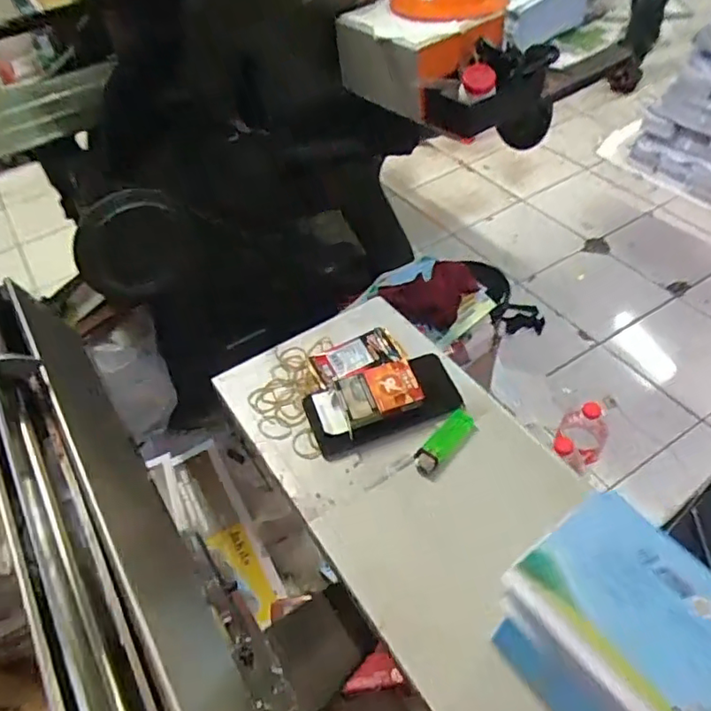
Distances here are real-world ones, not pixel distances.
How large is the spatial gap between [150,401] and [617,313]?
1208 millimetres

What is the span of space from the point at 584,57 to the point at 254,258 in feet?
2.601

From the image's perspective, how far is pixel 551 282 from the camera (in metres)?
1.635

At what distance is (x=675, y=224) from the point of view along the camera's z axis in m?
1.794

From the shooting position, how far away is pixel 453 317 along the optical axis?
3.673ft

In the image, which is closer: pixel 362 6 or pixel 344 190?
pixel 362 6

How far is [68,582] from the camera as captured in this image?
1.309 feet

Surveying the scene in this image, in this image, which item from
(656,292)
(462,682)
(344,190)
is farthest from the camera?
(656,292)

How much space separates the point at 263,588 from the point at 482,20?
3.579 feet

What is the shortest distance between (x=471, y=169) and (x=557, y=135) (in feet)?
1.204

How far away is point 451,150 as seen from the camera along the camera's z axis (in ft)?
6.667

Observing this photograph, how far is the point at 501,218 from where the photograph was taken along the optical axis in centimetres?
185.4

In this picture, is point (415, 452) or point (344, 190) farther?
point (344, 190)

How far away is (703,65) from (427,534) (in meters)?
1.726

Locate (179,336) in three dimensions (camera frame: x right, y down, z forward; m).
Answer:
(-0.412, -0.045, 1.373)

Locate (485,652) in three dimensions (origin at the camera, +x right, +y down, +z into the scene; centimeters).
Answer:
(10.2, 23.3, 46.0)

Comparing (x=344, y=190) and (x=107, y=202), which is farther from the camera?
(x=344, y=190)

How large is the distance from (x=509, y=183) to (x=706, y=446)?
106.9 centimetres

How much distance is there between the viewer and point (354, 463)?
23.14 inches

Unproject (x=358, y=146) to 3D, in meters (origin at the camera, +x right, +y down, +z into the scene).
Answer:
(0.006, -0.423, 1.184)

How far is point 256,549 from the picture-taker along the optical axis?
3.713 feet

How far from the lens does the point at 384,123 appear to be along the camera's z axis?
1.124 meters

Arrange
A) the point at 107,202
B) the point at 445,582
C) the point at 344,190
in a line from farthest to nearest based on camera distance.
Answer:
1. the point at 344,190
2. the point at 107,202
3. the point at 445,582
